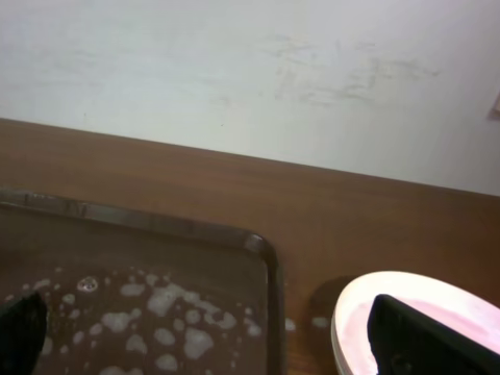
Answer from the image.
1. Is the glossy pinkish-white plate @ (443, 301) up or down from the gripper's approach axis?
down
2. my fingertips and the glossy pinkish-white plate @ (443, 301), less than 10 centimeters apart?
no
